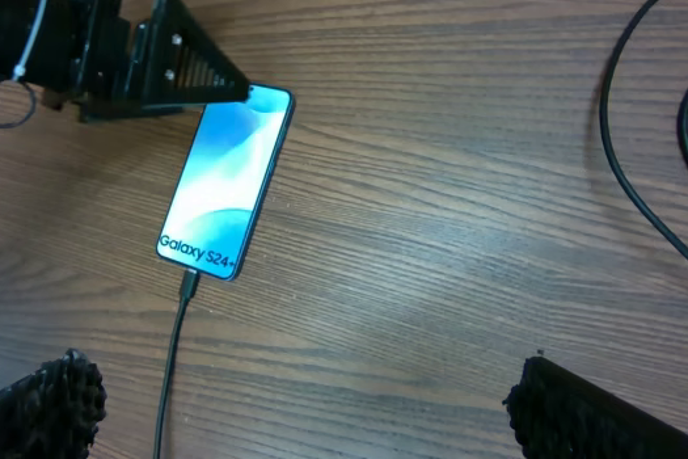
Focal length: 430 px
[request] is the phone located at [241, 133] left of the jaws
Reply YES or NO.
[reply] YES
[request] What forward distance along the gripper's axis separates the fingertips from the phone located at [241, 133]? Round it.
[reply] 27 centimetres
